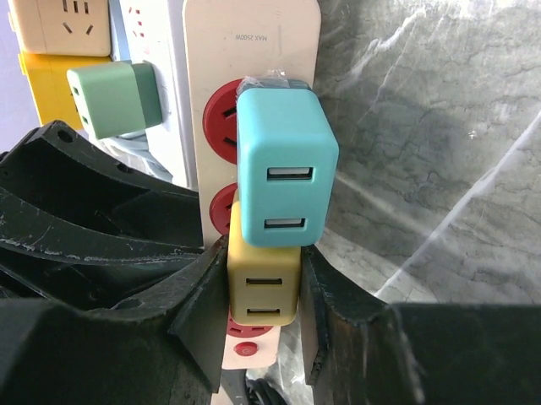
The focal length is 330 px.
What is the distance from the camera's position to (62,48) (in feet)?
0.780

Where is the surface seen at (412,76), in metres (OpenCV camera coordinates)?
(0.044, -0.040, 0.106)

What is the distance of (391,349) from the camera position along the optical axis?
36 millimetres

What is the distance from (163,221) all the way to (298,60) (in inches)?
4.85

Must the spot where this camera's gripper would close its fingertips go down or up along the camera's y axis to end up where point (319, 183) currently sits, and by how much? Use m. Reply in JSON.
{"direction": "up", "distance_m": 0.023}

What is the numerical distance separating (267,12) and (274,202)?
0.201ft

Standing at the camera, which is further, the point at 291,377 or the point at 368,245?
the point at 291,377

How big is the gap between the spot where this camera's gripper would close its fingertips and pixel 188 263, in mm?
39

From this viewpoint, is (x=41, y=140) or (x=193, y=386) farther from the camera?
(x=41, y=140)

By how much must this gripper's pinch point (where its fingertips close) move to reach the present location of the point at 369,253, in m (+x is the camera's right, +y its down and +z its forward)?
(0.047, 0.005, 0.001)

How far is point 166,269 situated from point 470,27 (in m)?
0.147

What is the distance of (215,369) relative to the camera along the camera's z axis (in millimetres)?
114

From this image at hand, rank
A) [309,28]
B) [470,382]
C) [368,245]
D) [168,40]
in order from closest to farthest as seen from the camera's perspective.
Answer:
[470,382]
[309,28]
[368,245]
[168,40]

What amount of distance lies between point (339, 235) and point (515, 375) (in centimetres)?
13.5

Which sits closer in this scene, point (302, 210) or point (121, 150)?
point (302, 210)

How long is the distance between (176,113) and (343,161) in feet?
0.383

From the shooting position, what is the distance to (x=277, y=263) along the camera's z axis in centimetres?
11.3

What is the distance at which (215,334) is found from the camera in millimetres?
113

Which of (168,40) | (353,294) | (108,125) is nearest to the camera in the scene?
(353,294)

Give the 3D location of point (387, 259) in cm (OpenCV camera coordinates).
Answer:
(4.7, 2.5, 14.2)

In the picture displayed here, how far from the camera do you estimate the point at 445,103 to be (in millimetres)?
100

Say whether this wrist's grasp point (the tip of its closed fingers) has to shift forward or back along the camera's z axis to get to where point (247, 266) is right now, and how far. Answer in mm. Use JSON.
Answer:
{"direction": "back", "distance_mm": 36}

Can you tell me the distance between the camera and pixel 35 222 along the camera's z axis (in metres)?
0.133

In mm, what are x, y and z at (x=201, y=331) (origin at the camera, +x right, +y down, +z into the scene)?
(-21, 37, 93)

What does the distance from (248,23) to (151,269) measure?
11.3 centimetres

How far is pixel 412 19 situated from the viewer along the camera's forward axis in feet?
0.328

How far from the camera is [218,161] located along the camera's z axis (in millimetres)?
138
